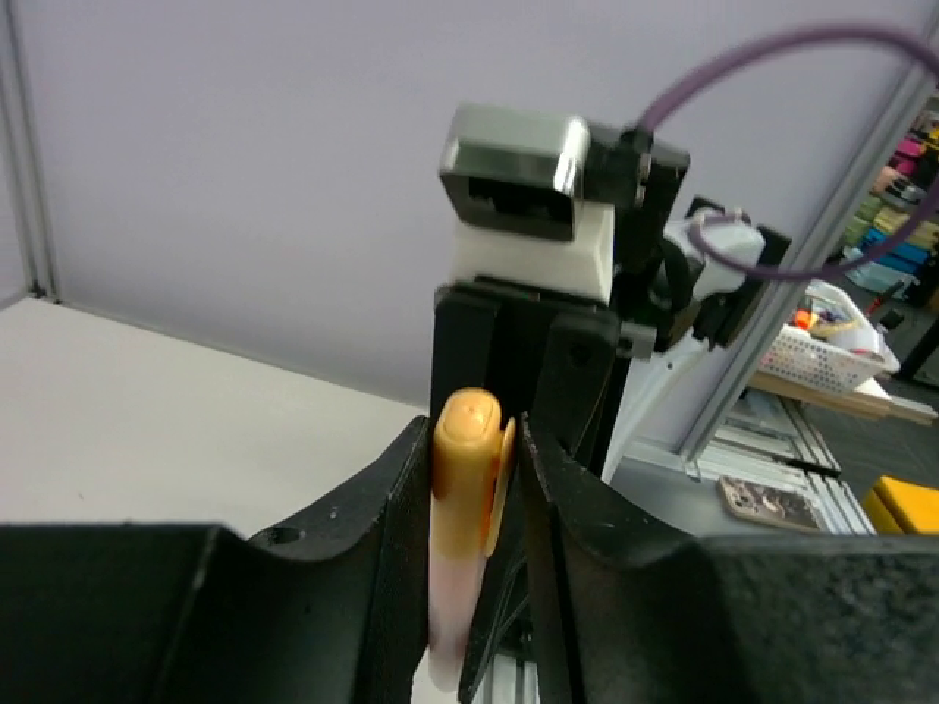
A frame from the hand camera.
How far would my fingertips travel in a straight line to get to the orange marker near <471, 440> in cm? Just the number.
1.7
